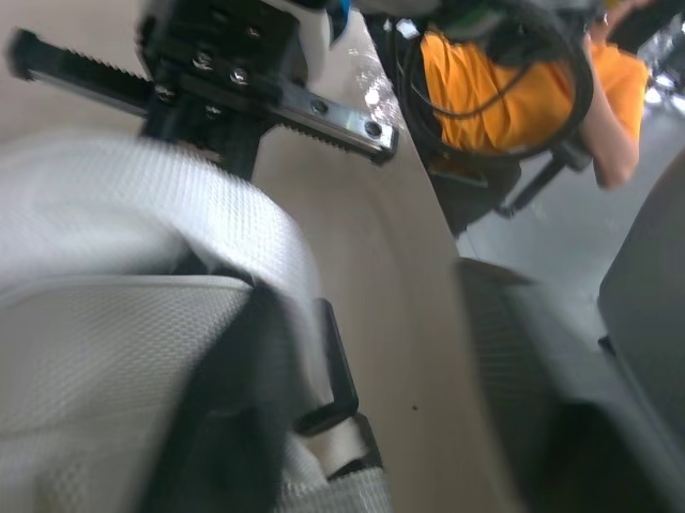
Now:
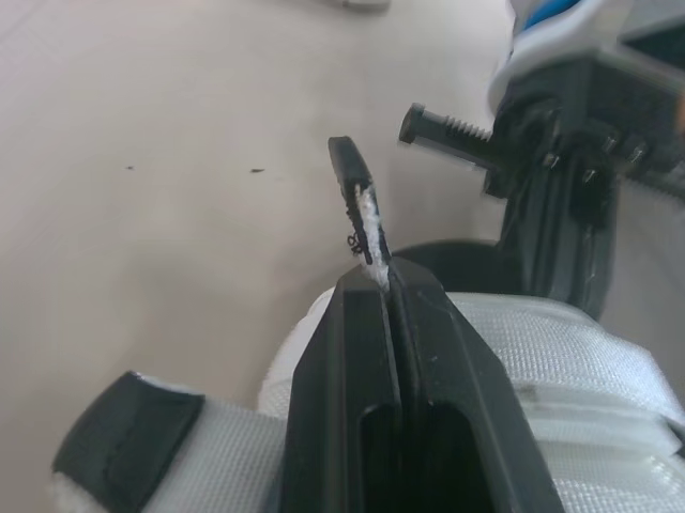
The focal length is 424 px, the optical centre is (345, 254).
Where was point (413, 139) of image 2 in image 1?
[30, 73]
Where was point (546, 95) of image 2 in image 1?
[157, 18]
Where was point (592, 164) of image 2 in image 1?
[201, 94]
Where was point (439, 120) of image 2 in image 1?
[59, 49]
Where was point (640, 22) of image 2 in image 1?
out of view
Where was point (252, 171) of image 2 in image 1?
out of view
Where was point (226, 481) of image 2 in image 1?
out of view
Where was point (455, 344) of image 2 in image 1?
on the gripper
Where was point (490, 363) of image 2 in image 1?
on the gripper
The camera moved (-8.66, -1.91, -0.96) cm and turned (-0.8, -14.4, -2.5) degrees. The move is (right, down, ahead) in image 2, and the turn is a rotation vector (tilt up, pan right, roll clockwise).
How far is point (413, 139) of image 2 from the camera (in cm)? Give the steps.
In image 1: (30, 73)
Lens distortion: small
With the camera's turn undone = (30, 73) rotated by (0.8, 14.4, 2.5) degrees = (177, 81)
Disparity in x = 177 − 413 = -236 px
Pixels from centre = 177 − 345 = -168 px
Depth = (focal length × move right − pixels from centre × move ahead) / disparity = (424 × (-8.66) − (-168) × (-0.96)) / (-236) = (-3671.84 − 161.28) / (-236) = -3833.12 / (-236) = 16.2 cm
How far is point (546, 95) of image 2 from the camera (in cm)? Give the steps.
In image 1: (157, 18)
Lens distortion: small
With the camera's turn undone = (157, 18) rotated by (0.8, 14.4, 2.5) degrees = (283, 22)
Disparity in x = 283 − 546 = -263 px
Pixels from centre = 283 − 345 = -62 px
Depth = (focal length × move right − pixels from centre × move ahead) / disparity = (424 × (-8.66) − (-62) × (-0.96)) / (-263) = (-3671.84 − 59.52) / (-263) = -3731.36 / (-263) = 14.2 cm
